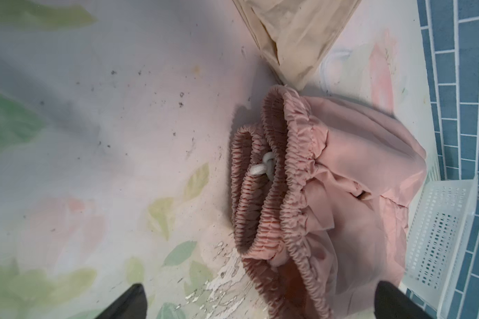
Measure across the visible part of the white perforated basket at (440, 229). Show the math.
Physical span: about 30.4 cm
Edges: (421, 298), (453, 180)
Span in pixels = sqrt((453 - 421)^2 + (298 - 180)^2) = 122 px
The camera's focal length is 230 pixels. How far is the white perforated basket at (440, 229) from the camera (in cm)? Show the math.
Distance from the camera = focal length * physical span / span in pixels = 230 * 30.4 / 122 = 57.3 cm
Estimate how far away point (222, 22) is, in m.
0.172
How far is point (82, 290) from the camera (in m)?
0.143
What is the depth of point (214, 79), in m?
0.177
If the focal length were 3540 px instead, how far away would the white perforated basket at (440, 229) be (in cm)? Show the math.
Distance from the camera = focal length * physical span / span in pixels = 3540 * 30.4 / 122 = 882.1 cm
